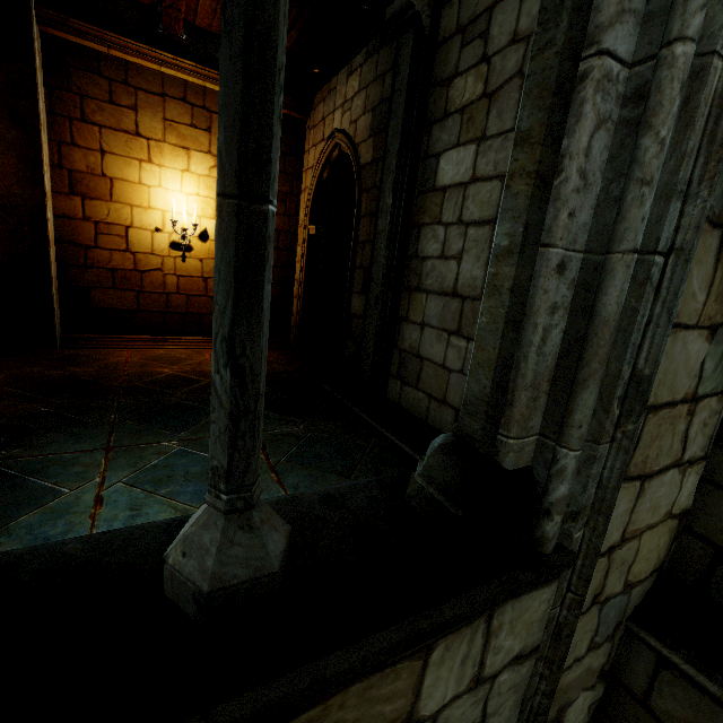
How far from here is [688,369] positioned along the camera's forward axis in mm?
1580

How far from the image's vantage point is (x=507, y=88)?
3139 millimetres

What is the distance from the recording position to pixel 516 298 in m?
1.30

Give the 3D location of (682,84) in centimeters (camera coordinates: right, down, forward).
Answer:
(92, -79, 104)

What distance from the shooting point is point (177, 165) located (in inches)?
245

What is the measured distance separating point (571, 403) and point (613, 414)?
0.19 m

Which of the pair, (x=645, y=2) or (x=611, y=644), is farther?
(x=611, y=644)

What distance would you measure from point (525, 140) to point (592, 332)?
0.69 m

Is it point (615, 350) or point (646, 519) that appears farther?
point (646, 519)

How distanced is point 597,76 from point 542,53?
0.21 m

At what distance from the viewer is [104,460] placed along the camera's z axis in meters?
3.00

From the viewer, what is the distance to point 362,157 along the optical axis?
206 inches

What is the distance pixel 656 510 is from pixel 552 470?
0.99 metres

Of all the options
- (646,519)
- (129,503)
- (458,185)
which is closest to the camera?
(646,519)

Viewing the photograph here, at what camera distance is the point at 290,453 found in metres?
3.48

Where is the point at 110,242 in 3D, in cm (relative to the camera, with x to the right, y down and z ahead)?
(-421, -199, 605)

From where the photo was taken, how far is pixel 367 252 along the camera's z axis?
5.12 metres

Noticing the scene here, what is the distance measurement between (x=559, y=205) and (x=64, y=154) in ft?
23.8

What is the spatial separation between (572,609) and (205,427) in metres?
3.42

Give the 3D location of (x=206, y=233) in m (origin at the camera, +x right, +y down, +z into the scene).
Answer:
(-2.88, -2.37, 6.70)

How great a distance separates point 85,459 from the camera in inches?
117

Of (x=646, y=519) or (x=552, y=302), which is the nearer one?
(x=552, y=302)

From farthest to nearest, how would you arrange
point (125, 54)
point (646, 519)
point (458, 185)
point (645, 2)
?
point (125, 54) > point (458, 185) > point (646, 519) > point (645, 2)
